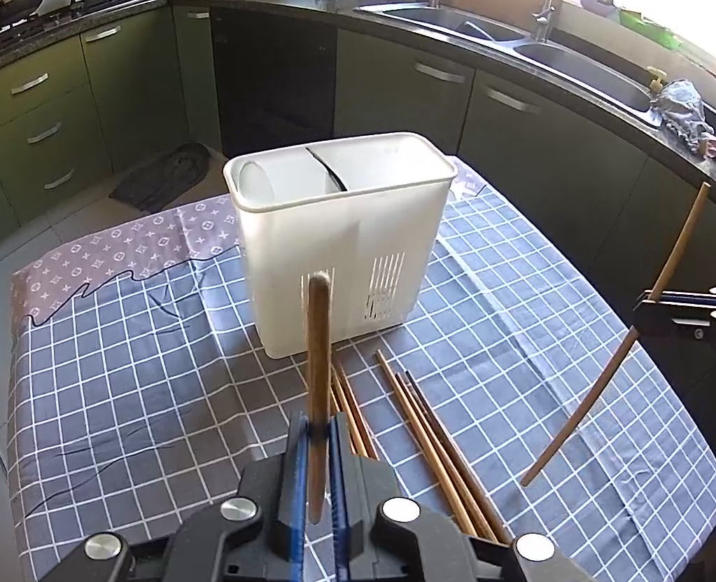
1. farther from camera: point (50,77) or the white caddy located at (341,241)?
point (50,77)
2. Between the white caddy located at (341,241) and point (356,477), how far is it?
19.5 cm
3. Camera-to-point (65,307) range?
36.0 cm
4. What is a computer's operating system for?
It manages the computer's hardware and lets other programs run on it.
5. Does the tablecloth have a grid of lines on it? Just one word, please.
Yes
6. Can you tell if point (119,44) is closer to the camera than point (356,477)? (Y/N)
N
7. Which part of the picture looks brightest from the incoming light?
The top right corner
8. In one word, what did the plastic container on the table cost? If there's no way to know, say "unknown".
Unknown
